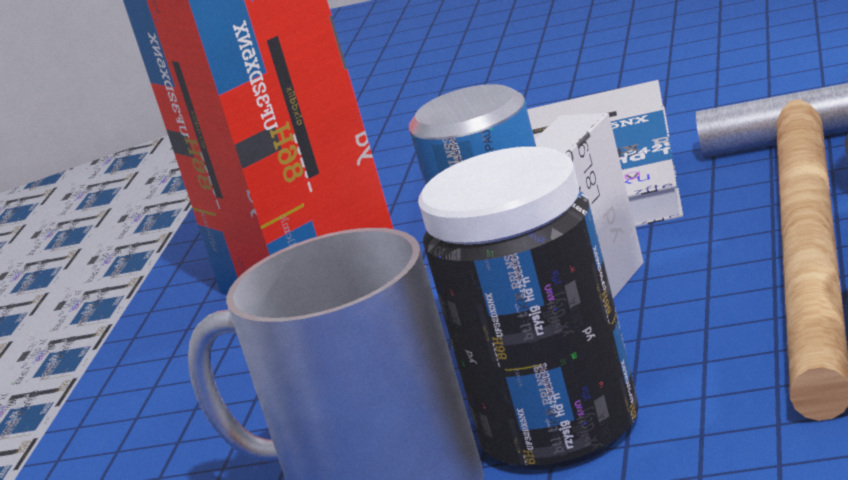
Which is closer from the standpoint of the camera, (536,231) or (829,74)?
(536,231)

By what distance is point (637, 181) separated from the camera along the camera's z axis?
1009 millimetres

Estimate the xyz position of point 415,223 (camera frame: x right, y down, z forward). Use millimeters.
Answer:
(-5, -10, 1086)

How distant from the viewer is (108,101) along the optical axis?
3921 mm

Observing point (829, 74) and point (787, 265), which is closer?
point (787, 265)

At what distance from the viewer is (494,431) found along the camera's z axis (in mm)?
794

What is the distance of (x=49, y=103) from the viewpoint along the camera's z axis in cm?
388.6

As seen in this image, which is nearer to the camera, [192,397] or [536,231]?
[536,231]

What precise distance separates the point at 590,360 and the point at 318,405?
0.378 feet

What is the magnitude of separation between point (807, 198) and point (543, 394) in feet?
0.703

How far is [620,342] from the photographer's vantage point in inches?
31.29

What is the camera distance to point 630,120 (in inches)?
43.11

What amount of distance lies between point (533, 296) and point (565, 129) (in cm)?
18.0

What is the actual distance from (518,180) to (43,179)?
326.5 cm

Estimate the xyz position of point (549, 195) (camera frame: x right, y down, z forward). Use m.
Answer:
(0.050, -0.018, 0.751)

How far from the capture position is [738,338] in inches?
33.78

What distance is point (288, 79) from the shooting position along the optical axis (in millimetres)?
986

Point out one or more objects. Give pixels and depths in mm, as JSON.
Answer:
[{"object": "mug", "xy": [342, 363], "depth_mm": 739}, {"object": "jar", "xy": [528, 307], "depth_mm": 759}]
